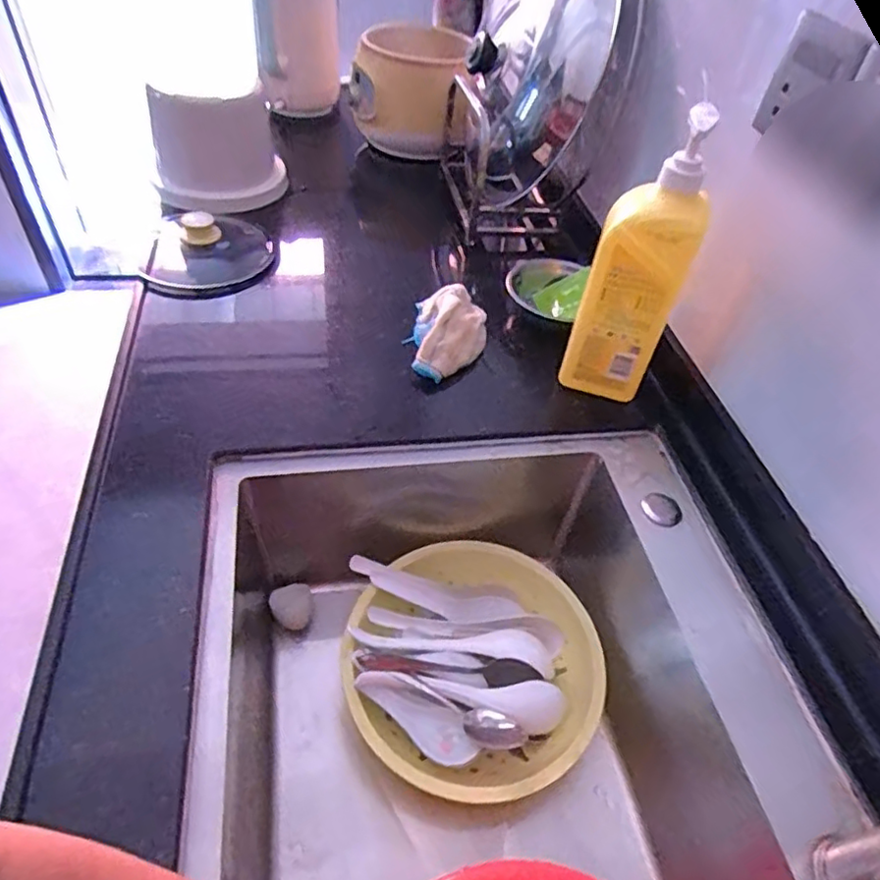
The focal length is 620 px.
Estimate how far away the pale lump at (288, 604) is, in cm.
67.1
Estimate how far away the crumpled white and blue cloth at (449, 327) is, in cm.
69.6
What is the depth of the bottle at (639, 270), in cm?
59.3
